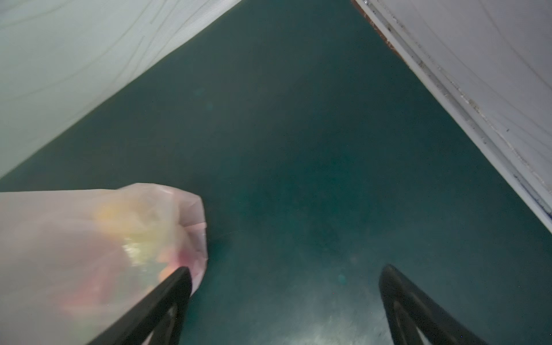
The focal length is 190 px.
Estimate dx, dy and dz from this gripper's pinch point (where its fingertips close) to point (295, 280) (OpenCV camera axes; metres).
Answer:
(0.018, 0.091, 0.161)

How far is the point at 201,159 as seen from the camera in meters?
0.338

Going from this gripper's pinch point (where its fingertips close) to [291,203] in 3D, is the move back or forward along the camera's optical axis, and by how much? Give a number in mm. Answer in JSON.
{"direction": "forward", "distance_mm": 183}

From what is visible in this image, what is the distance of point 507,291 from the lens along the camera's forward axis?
0.646 feet

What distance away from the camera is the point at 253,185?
30.0cm

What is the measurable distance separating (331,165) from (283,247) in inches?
4.98

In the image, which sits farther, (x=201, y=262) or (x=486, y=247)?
(x=201, y=262)

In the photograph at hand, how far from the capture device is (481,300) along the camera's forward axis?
0.201 m

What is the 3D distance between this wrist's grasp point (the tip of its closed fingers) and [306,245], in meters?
0.177

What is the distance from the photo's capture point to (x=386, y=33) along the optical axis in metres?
0.291

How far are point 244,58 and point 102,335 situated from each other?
0.382 meters

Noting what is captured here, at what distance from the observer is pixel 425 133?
0.814ft

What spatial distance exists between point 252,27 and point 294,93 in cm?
16.8

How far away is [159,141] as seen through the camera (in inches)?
14.86

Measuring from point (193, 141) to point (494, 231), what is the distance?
1.417ft

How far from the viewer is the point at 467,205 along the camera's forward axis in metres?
0.221

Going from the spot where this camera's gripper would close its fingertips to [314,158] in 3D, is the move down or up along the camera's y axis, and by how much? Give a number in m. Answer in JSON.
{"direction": "up", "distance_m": 0.061}

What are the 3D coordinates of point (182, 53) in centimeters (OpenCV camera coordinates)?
(-21.7, -22.5, 41.1)

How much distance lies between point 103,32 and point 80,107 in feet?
0.695

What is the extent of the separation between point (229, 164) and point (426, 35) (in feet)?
1.100

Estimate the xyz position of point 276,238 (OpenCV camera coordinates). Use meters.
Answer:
(-0.010, 0.095, 0.274)

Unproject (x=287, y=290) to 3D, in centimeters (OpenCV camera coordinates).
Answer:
(0.5, 15.4, 25.6)

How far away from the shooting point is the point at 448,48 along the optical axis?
0.812 ft

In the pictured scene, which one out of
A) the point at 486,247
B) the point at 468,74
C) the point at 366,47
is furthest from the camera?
the point at 366,47

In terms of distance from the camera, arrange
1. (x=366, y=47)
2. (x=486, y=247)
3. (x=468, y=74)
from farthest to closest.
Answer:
(x=366, y=47)
(x=468, y=74)
(x=486, y=247)
